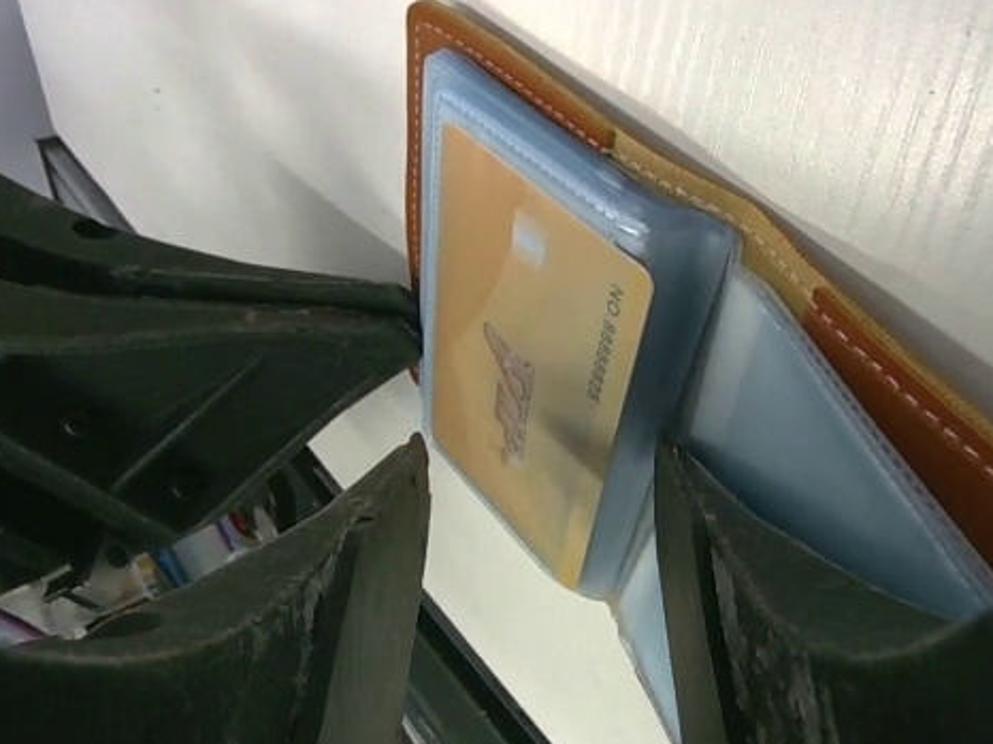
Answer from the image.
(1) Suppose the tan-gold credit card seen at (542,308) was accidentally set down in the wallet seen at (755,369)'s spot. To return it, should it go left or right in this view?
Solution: Left.
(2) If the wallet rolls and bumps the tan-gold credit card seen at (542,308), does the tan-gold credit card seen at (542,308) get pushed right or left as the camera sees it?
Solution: Left.
